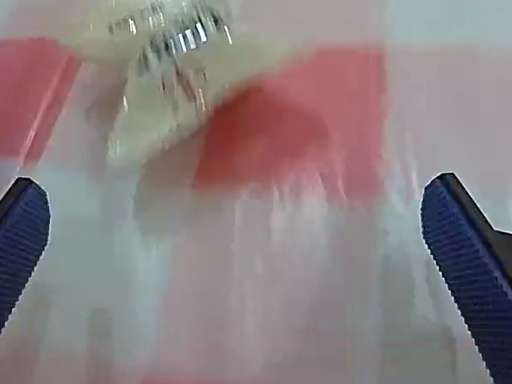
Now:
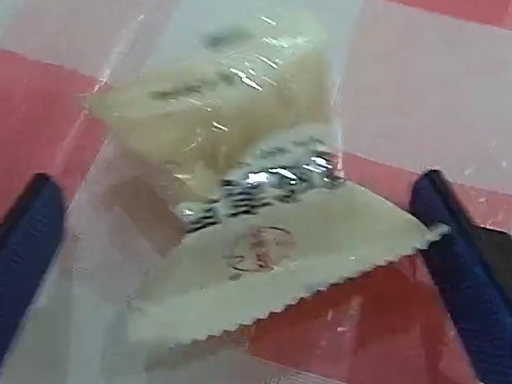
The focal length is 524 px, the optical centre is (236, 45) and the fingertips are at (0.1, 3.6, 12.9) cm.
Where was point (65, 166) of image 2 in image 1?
[52, 99]
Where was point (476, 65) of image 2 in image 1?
out of view
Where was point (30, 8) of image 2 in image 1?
[14, 10]
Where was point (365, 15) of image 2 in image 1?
out of view
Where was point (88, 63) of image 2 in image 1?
[61, 31]
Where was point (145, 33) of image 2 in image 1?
[98, 2]
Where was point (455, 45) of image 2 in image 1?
out of view
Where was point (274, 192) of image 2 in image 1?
[188, 48]
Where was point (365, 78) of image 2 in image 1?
out of view
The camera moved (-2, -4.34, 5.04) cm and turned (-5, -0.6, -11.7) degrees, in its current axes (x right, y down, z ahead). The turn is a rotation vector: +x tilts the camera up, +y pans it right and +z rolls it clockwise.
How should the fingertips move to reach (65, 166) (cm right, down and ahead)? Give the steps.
In image 1: (52, 99)
Lens distortion: large, but it mostly cancels out here
Without the rotation = (52, 99) rotated by (5, 0.6, 11.7) degrees = (56, 16)
Shift in y = 16 − 166 = -150 px
Pixels from centre = 16 − 45 = -29 px
Depth = (focal length × move down − pixels from centre × move ahead) ÷ shift = (524 × (-4.34) − (-29) × 5.04) ÷ (-150) = (-2274.16 − (-146.16)) ÷ (-150) = -2128 ÷ (-150) = 14.2 cm
Right of the camera ≈ -4.9 cm
Down from the camera ≈ 3.5 cm
Offset = (right, down, depth) − fingertips = (-4.9, 3.5, 14.2) − (0.1, 3.6, 12.9) = (-5.0, -0.1, 1.3) cm
Is that point where the fingertips would close? maybe
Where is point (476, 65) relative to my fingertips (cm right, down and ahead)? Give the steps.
In image 1: out of view, so can't triangulate
Estimated depth ≈ 14.6 cm
Right of the camera ≈ 7.2 cm
Down from the camera ≈ 0.6 cm
Offset = (right, down, depth) − fingertips = (7.2, 0.6, 14.6) − (0.1, 3.6, 12.9) = (7.1, -3.0, 1.7) cm
Is that point where the fingertips would close? no
